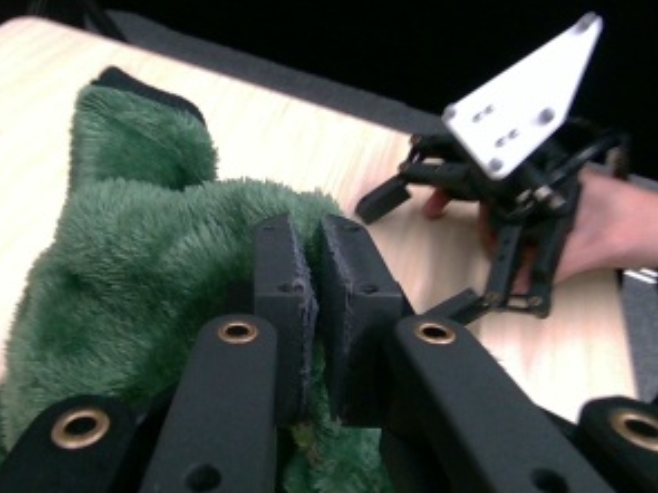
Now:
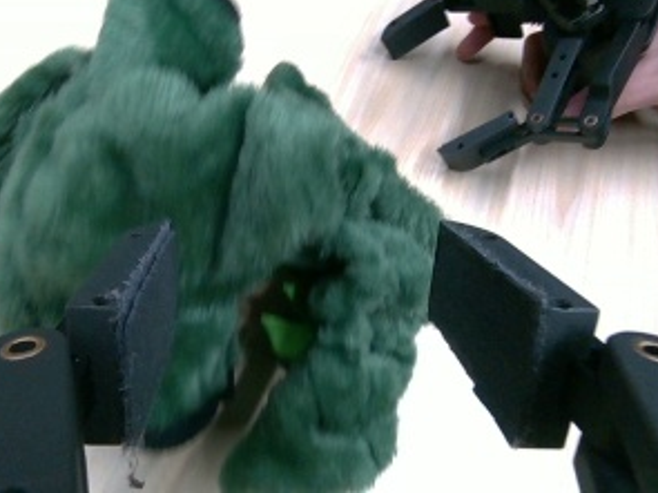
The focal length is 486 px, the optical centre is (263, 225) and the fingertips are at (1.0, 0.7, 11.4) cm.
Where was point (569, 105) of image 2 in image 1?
[518, 279]
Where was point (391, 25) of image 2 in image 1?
[362, 201]
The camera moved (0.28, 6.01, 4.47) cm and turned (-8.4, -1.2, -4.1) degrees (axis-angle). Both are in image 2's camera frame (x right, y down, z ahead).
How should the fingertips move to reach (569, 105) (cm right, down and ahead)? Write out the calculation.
In image 1: (518, 279)
Lens distortion: small
Corrected for the turn = (518, 279) rotated by (8.4, 1.2, 4.1) degrees = (527, 226)
Shift in y = 226 - 105 = 121 px
Pixels from centre = 226 - 225 = 1 px
Depth = (focal length · move down - pixels from centre · move ahead) / shift = (486 · 6.01 - 1 · 4.47) / 121 = (2920.86 - 4.47) / 121 = 2916.39 / 121 = 24.1 cm
Right of the camera ≈ 15.4 cm
Down from the camera ≈ -6.0 cm
Offset = (right, down, depth) - fingertips = (15.4, -6.0, 24.1) - (1.0, 0.7, 11.4) = (14.4, -6.7, 12.7) cm
Between the fingers? no
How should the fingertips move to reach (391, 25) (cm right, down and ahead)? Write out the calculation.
In image 1: (362, 201)
Lens distortion: small
Corrected for the turn = (362, 201) rotated by (8.4, 1.2, 4.1) degrees = (379, 136)
Shift in y = 136 - 25 = 111 px
Pixels from centre = 136 - 225 = -89 px
Depth = (focal length · move down - pixels from centre · move ahead) / shift = (486 · 6.01 - (-89) · 4.47) / 111 = (2920.86 - (-397.83)) / 111 = 3318.69 / 111 = 29.9 cm
Right of the camera = (x - centre x) · depth / focal length = (391 - 263) · 29.9 / 486 = 7.9 cm
Down from the camera = (y - centre y) · depth / focal length = (25 - 225) · 29.9 / 486 = -12.3 cm
Offset = (right, down, depth) - fingertips = (7.9, -12.3, 29.9) - (1.0, 0.7, 11.4) = (6.9, -13.0, 18.5) cm
Between the fingers? no
